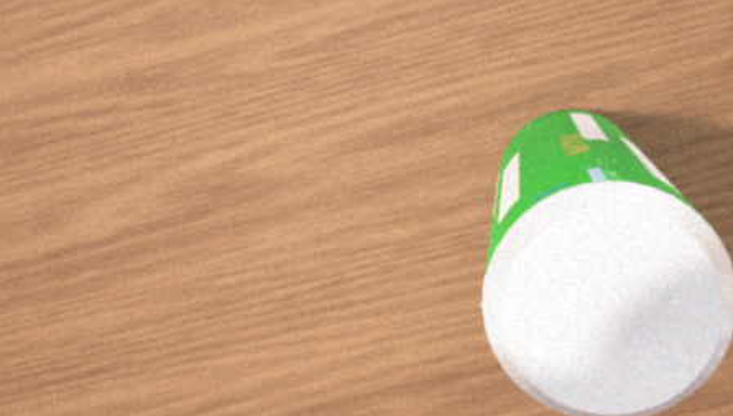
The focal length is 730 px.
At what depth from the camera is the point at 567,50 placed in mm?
261

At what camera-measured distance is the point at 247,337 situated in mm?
316

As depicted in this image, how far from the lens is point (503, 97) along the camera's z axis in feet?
0.886

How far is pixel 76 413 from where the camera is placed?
0.340 m

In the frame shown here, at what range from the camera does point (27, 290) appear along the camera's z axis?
329 millimetres

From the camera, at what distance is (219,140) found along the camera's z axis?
29.7 cm

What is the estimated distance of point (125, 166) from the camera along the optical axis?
30.7 cm
